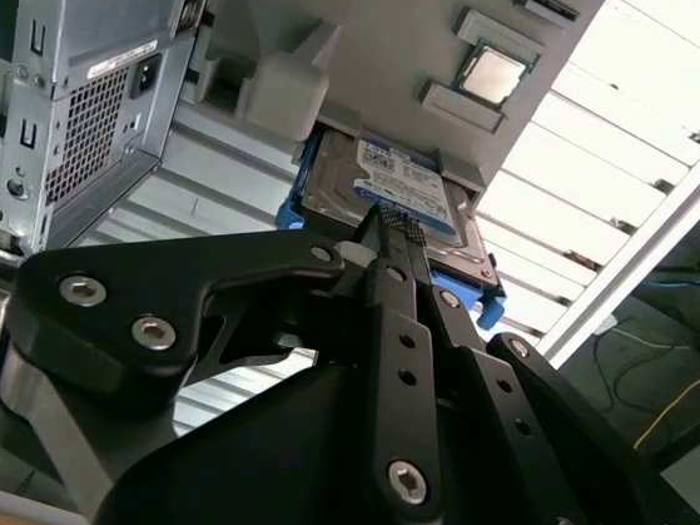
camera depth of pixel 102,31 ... 19.7 cm
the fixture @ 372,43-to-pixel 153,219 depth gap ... 8.7 cm
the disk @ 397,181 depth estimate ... 28.9 cm
